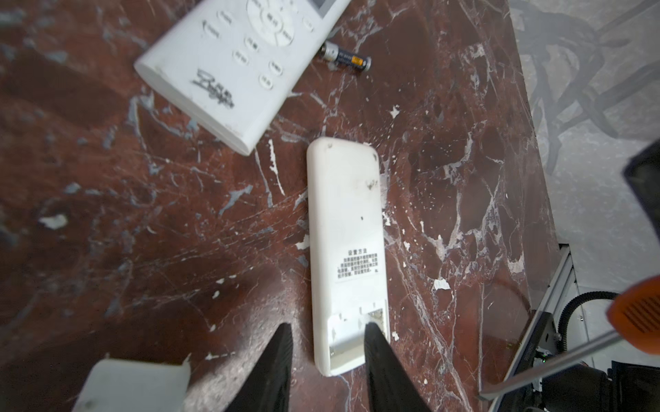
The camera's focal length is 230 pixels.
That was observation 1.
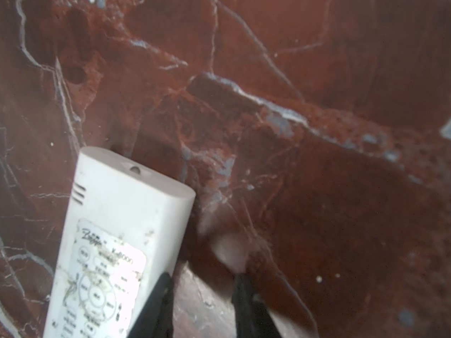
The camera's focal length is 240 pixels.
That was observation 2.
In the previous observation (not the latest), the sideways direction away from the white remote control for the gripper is right.
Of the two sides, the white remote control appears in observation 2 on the left.
